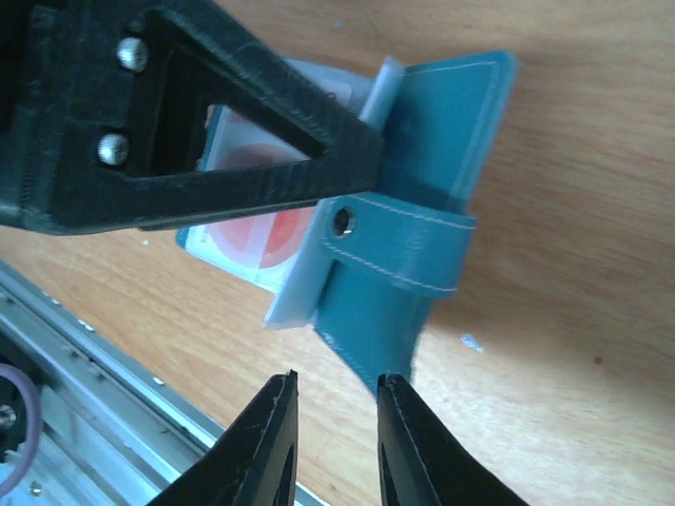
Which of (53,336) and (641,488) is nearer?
(641,488)

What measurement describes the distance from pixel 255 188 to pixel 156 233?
152 millimetres

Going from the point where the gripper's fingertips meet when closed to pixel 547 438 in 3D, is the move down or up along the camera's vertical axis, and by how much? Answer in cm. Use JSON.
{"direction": "down", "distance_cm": 3.4}

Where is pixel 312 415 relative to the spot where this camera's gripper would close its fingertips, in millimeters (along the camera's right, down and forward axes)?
(-10, 41, 92)

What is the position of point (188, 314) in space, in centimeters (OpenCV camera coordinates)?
(-7.7, 3.4, 21.9)

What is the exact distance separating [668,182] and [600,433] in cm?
8.7

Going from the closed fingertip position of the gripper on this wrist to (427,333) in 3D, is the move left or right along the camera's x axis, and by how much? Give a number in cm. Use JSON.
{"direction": "right", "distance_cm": 3.7}

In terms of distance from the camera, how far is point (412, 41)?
0.169 m

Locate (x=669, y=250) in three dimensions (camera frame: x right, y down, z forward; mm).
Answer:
(108, 0, 133)

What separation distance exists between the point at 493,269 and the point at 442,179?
0.202 ft

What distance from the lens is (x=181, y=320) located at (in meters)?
0.221

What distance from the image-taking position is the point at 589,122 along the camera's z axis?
142mm

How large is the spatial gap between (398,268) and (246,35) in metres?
0.065

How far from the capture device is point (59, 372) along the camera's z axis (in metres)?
0.264

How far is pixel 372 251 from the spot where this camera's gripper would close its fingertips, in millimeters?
37

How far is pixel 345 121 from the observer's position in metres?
0.106

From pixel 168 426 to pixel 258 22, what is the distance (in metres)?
0.229

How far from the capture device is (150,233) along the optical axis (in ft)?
0.759

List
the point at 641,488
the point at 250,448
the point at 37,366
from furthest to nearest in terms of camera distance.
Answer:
the point at 37,366, the point at 641,488, the point at 250,448

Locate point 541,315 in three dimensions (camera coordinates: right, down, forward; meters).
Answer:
(0.074, 0.024, 0.148)

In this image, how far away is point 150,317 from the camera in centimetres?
23.1

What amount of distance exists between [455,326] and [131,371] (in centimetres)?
20.6

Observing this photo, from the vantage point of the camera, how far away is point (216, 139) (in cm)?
17.0

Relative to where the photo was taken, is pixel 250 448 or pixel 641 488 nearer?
pixel 250 448

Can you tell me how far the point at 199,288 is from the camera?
8.49 inches

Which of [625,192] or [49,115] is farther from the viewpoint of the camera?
[625,192]

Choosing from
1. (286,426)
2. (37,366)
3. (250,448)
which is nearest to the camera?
(250,448)
